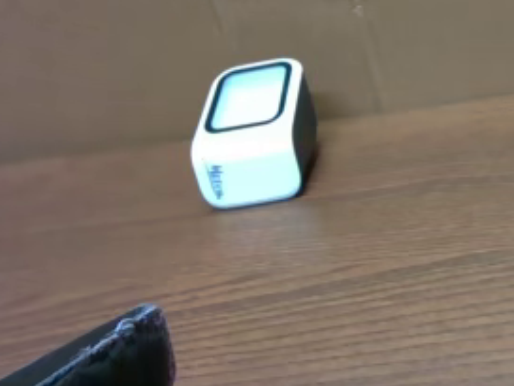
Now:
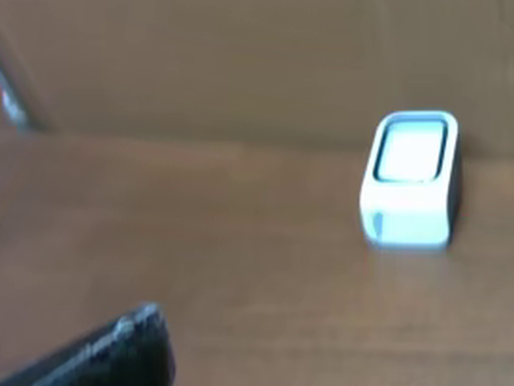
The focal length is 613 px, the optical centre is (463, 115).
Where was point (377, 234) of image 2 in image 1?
[216, 194]
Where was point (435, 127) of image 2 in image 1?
[277, 71]
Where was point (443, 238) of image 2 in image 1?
[295, 186]
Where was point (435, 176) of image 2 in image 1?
[278, 114]
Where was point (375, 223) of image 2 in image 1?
[212, 180]
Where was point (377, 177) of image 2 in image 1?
[210, 129]
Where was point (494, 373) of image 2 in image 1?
[353, 297]
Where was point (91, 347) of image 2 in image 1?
on the gripper
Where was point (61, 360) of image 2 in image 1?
on the gripper
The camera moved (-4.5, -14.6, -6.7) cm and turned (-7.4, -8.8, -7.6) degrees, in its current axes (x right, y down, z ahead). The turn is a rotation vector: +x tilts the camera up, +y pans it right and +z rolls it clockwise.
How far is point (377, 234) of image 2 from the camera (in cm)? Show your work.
Same point in image 1: (216, 194)
Lens distortion: small
Without the rotation = (216, 194) rotated by (7.4, 8.8, 7.6) degrees = (318, 87)
Parallax in y = 87 - 234 = -147 px
Pixels from centre = 87 - 115 = -28 px
Depth = (focal length × move down - pixels from centre × move ahead) / parallax = (613 × (-14.6) - (-28) × (-6.7)) / (-147) = (-8949.8 - 187.6) / (-147) = -9137.4 / (-147) = 62.2 cm
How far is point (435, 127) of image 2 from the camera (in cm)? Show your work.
Same point in image 1: (277, 71)
Lens distortion: small
Without the rotation = (277, 71) rotated by (7.4, 8.8, 7.6) degrees = (386, -25)
Parallax in y = -25 - 127 = -152 px
Pixels from centre = -25 - 115 = -140 px
Depth = (focal length × move down - pixels from centre × move ahead) / parallax = (613 × (-14.6) - (-140) × (-6.7)) / (-152) = (-8949.8 - 938) / (-152) = -9887.8 / (-152) = 65.1 cm
